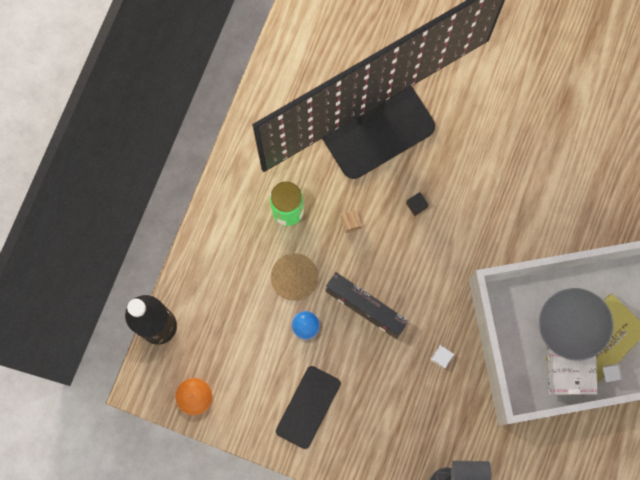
sensor-to-point at 581,241 distance: 2.48 m
sensor-to-box seen at 366,305 distance: 2.37 m
sensor-to-monitor seen at 370,92 distance: 2.26 m
